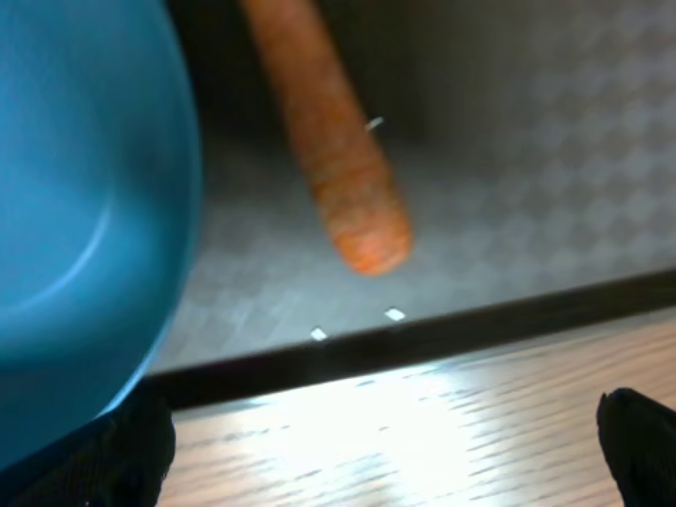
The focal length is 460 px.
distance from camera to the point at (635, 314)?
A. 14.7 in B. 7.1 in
B. 7.1 in
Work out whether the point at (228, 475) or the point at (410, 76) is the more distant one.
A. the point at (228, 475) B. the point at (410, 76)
A. the point at (228, 475)
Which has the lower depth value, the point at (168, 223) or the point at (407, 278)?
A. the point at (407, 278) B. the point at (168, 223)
B. the point at (168, 223)
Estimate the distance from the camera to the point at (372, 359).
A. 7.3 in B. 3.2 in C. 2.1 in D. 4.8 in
A. 7.3 in
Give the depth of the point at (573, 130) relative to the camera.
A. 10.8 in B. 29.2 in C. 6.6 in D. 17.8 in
C. 6.6 in
